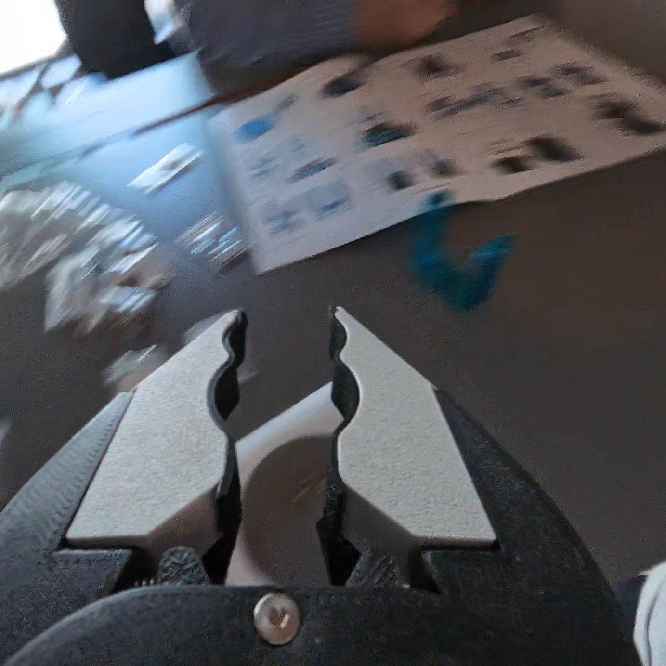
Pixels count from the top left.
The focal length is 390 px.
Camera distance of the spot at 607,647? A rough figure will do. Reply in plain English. The distance from the camera to the spot at 607,647 is 0.05m.
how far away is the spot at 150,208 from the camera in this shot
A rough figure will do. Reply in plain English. The depth of the spot at 150,208 is 0.38m.
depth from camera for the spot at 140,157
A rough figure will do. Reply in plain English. The spot at 140,157 sits 0.44m from the camera.
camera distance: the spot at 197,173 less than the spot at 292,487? No
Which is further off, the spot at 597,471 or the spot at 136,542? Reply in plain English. Checking the spot at 597,471 against the spot at 136,542, the farther from the camera turns out to be the spot at 597,471.
